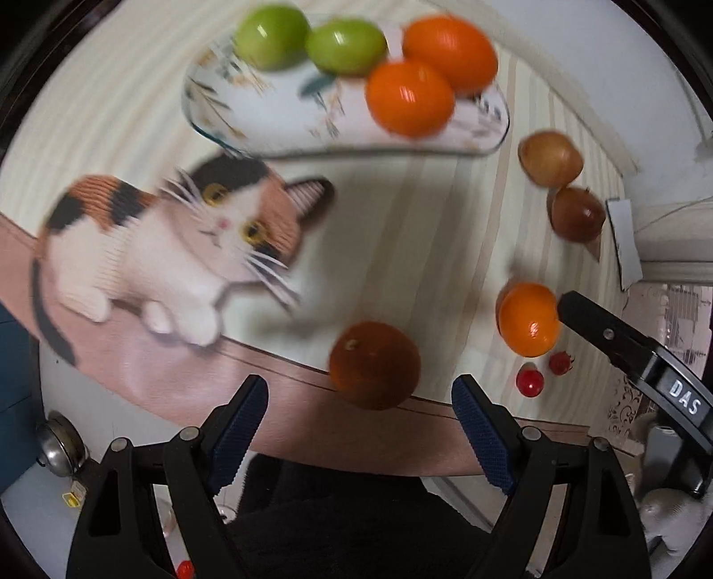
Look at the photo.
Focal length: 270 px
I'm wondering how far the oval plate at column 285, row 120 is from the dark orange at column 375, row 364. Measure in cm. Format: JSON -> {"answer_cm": 17.8}
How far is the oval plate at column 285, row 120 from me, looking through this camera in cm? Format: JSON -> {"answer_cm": 16.2}
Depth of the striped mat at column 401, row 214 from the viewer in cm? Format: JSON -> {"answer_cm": 19.5}
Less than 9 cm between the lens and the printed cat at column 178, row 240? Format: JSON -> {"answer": false}
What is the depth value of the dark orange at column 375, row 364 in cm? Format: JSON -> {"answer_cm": 14.4}
